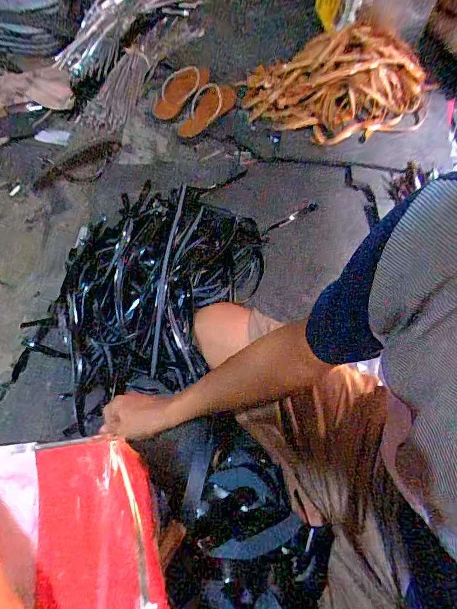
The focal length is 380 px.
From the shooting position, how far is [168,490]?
0.627 meters

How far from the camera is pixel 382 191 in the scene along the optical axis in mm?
899

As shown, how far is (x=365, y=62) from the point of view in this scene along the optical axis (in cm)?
100.5

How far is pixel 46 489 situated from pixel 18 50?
4.399 feet

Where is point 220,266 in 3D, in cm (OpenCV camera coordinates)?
(-1.6, -7.7, 76.1)

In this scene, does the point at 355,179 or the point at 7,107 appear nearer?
the point at 355,179

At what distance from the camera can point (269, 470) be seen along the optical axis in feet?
2.053

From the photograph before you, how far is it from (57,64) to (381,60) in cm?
91.0

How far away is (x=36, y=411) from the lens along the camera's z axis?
681 mm

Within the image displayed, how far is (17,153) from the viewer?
942 mm

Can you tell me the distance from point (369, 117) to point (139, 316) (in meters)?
0.814

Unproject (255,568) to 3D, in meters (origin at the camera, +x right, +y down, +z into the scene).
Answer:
(0.039, 0.390, 0.564)

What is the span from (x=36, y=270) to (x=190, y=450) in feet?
1.673

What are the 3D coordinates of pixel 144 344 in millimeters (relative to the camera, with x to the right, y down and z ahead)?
(-150, 71, 682)

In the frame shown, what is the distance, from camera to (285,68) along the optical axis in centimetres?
106.6

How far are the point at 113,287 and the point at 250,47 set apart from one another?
27.55 inches

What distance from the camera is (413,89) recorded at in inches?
42.48

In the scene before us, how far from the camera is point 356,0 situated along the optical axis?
107.7 centimetres

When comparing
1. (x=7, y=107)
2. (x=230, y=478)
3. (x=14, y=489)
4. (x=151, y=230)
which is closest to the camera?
(x=14, y=489)

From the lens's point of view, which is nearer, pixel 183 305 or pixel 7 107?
pixel 183 305

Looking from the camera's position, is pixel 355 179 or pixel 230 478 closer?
pixel 230 478

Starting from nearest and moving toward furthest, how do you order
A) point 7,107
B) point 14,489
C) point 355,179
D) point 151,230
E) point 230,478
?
point 14,489, point 230,478, point 151,230, point 355,179, point 7,107

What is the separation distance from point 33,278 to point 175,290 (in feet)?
1.125
